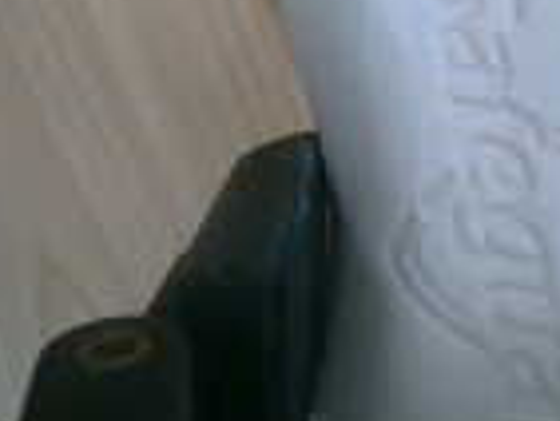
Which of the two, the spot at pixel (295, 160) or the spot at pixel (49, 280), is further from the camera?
The spot at pixel (49, 280)
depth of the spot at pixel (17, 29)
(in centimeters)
18.7 centimeters
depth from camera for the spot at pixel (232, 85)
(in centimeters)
18.3 centimeters
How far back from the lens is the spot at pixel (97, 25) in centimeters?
18.6 centimeters
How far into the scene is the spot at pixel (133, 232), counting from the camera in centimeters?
18.2 centimeters
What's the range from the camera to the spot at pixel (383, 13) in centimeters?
8.2 centimeters
